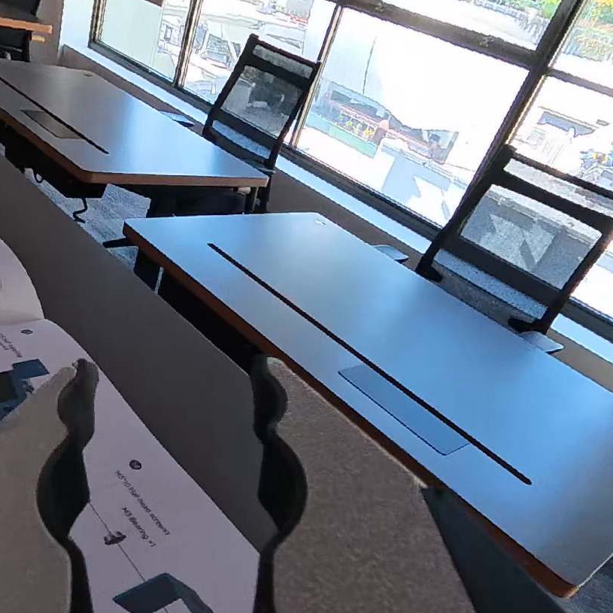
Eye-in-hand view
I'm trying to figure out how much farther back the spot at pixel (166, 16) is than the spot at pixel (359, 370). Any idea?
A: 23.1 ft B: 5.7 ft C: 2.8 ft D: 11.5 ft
D
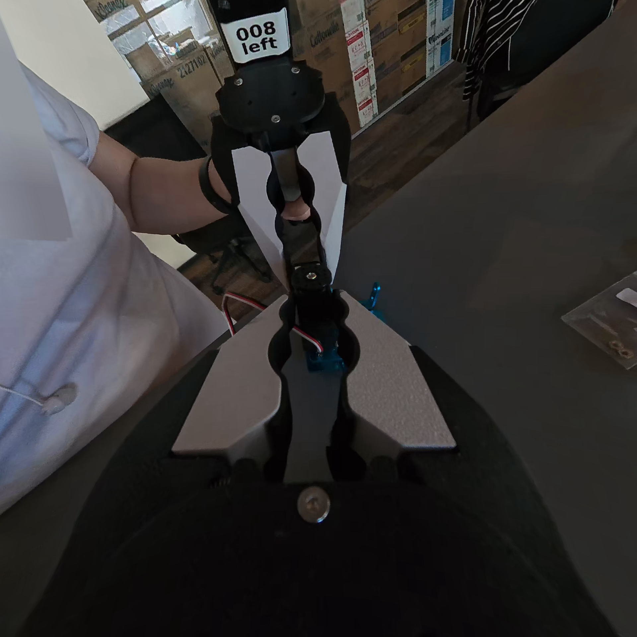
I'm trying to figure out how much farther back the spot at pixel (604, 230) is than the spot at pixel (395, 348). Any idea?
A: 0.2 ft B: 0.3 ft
B
